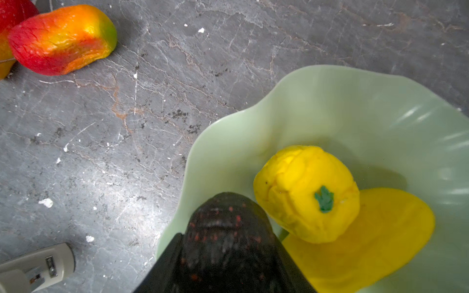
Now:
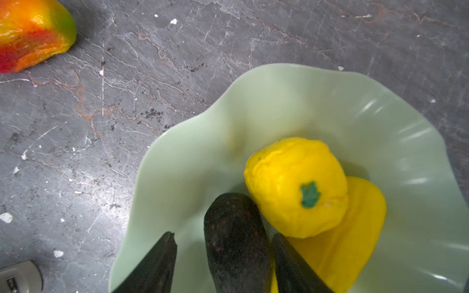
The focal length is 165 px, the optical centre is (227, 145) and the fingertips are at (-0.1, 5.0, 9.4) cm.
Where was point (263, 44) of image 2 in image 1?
[284, 51]
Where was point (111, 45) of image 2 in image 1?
[145, 51]
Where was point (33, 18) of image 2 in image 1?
[86, 29]
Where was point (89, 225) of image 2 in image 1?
[118, 215]
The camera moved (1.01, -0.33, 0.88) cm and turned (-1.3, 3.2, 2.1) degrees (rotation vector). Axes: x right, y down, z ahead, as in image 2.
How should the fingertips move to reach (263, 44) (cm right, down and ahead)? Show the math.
In image 1: (284, 51)
Lens distortion: small
With the camera's turn undone = (284, 51) rotated by (1.3, -3.2, -2.1) degrees = (271, 46)
Shift in x = 271 - 263 = 8 px, too small to triangulate
Estimated depth ≈ 15.8 cm
Right of the camera ≈ 3.4 cm
Down from the camera ≈ -9.1 cm
Offset = (right, down, depth) - fingertips = (3.4, -9.1, 15.8) - (-0.1, 5.0, 9.4) = (3.5, -14.1, 6.4) cm
Would closing now pinch that exact spot? no
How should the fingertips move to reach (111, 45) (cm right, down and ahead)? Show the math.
In image 1: (145, 51)
Lens distortion: small
With the camera's turn undone = (145, 51) rotated by (1.3, -3.2, -2.1) degrees = (128, 46)
Shift in x = 128 - 111 = 17 px
Pixels from centre = 128 - 227 = -99 px
Depth = (focal length * move right - pixels from centre * move ahead) / shift = (165 * 1.01 - (-99) * 0.88) / 17 = (166.65 - (-87.12)) / 17 = 253.77 / 17 = 14.9 cm
Right of the camera ≈ -10.4 cm
Down from the camera ≈ -8.5 cm
Offset = (right, down, depth) - fingertips = (-10.4, -8.5, 14.9) - (-0.1, 5.0, 9.4) = (-10.3, -13.5, 5.5) cm
Would closing now pinch that exact spot? no
